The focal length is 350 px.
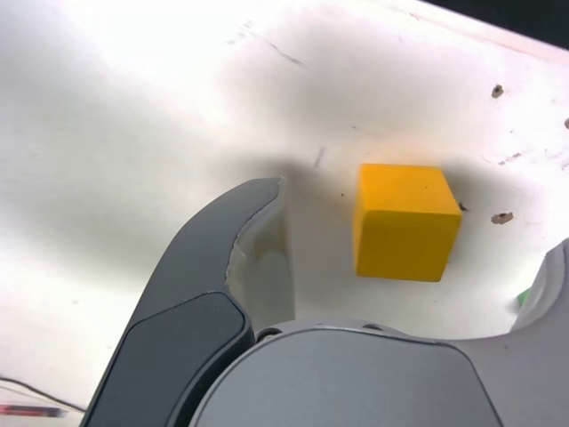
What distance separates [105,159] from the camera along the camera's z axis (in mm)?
192

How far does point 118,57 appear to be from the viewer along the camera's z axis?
6.22 inches

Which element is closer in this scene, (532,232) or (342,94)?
(342,94)

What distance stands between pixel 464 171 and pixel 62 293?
0.971ft

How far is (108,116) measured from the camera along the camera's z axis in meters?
0.176

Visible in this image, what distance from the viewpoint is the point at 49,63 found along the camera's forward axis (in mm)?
164

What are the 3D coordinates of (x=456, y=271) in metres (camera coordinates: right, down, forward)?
(0.107, 0.035, 0.211)

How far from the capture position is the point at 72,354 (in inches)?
13.03

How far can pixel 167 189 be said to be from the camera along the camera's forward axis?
0.653 ft

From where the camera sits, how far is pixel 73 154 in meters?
0.193

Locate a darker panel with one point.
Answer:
(182,361)

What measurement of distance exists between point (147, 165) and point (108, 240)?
0.238 ft

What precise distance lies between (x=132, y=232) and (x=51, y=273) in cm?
9.2

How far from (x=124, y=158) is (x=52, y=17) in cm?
7.0

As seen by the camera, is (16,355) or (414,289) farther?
(16,355)

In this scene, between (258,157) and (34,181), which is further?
(34,181)

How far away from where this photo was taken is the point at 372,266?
0.523 ft

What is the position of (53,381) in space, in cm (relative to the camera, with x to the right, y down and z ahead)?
(-24.6, 18.1, 37.1)
